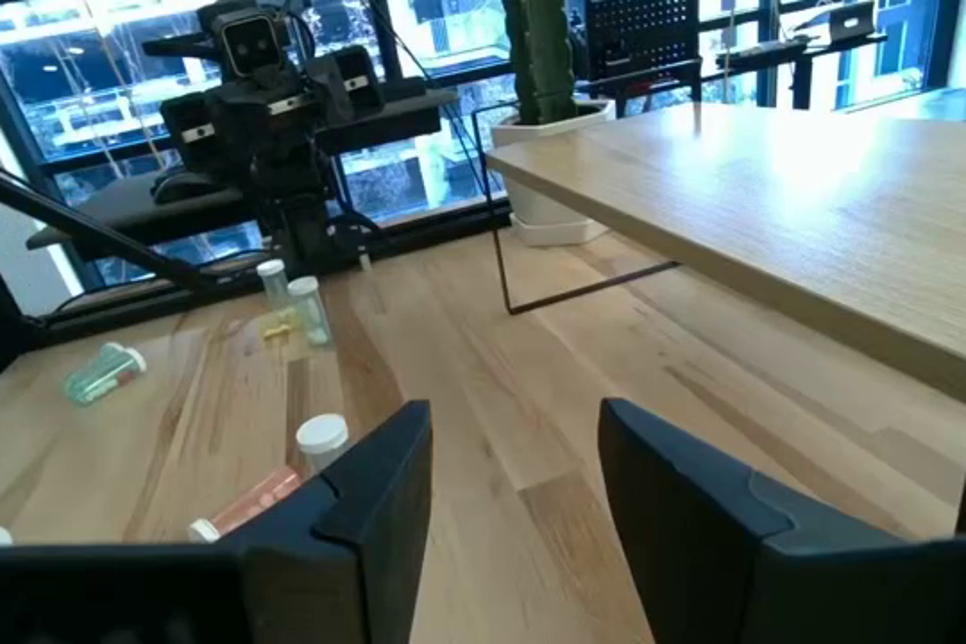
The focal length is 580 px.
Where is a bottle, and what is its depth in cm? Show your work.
Location: (305, 287)
Edges: (300, 277), (317, 343)
Span in the image = √((317 - 300)² + (343 - 277)²) = 68 px
Real span ≈ 6.4 cm
Distance = focal length · real span / span in the image = 580 · 6.4 / 68 = 54.6 cm
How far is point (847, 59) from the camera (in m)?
3.513
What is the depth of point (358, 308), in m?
0.609
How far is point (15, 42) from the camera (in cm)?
283.1
